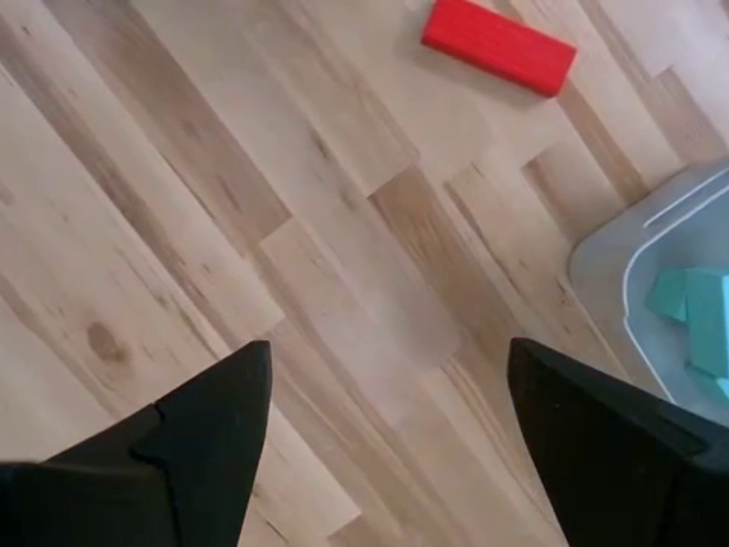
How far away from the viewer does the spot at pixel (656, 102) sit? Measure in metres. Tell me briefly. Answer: Around 0.320 meters.
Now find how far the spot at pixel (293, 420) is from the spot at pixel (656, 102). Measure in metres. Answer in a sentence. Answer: My estimate is 0.317 meters.
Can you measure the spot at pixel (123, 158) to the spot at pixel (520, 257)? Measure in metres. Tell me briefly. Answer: approx 0.266 meters
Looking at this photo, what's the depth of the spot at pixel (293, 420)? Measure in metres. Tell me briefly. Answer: Around 0.337 meters.
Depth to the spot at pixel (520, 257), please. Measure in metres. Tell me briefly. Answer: Looks like 0.330 meters.
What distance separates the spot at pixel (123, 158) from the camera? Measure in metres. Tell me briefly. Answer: Estimated at 0.310 meters.
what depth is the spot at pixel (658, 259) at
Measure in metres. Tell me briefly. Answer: 0.331 meters, roughly.
